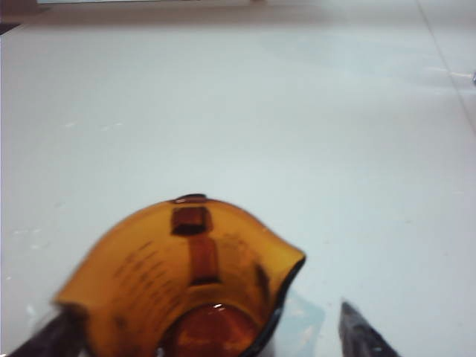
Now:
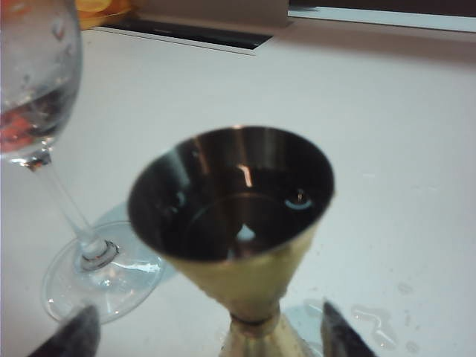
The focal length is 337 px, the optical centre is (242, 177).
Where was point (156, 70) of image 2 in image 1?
out of view
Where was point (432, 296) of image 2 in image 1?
[79, 205]
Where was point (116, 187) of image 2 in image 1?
out of view
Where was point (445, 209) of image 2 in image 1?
[120, 139]
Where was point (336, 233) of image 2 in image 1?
[15, 180]
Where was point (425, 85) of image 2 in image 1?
[147, 48]
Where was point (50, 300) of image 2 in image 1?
out of view
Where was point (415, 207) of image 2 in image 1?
[95, 143]
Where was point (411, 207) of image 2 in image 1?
[92, 144]
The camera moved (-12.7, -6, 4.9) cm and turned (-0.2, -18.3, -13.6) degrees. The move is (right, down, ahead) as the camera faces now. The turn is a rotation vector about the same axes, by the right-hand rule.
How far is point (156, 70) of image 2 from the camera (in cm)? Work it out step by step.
In image 1: out of view, so can't triangulate
Depth ~ 44.5 cm
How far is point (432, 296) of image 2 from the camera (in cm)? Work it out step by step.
In image 1: (79, 205)
Lens distortion: small
With the camera's turn undone = (79, 205) rotated by (0.2, 18.3, 13.6) degrees = (195, 178)
Shift in x = 195 - 432 = -237 px
Pixels from centre = 195 - 242 = -47 px
Depth = (focal length * move right - pixels from centre * move ahead) / shift = (337 * (-12.7) - (-47) * 4.9) / (-237) = (-4279.9 - (-230.3)) / (-237) = -4049.6 / (-237) = 17.1 cm
